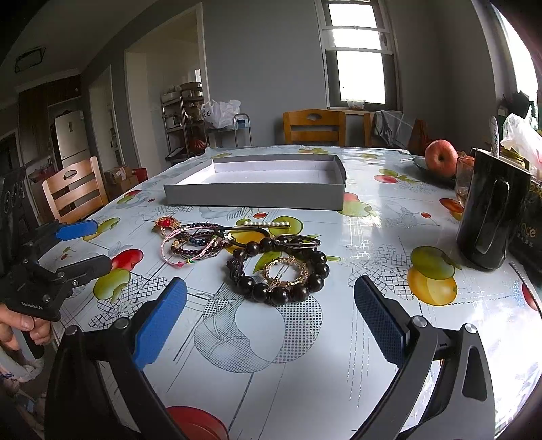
Determine the distance from the point at column 181, row 72 to the point at column 411, row 99. In mm, please. Roughly is fine. Return JSON.
Answer: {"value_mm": 2937}
How much distance lies between the point at column 226, row 387 and the point at column 319, row 310, point to point? In mm, please. Roughly is fine. Return JSON.
Answer: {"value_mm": 86}
What's the range from the camera to the point at column 411, row 99? In mm, please. Roughly is fine. Return JSON.
Answer: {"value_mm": 966}
I'd like the distance from the camera to the point at column 371, row 115. In mm, please. Roughly is fine. Return JSON.
Answer: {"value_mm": 1043}
How far is the point at column 226, row 387 from where the picture was taken? In mm, please. Roughly is fine. Return JSON.
Answer: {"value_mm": 94}
Is distance camera to the point at column 407, row 127 smaller than 500 mm? Return JSON.
Answer: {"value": false}
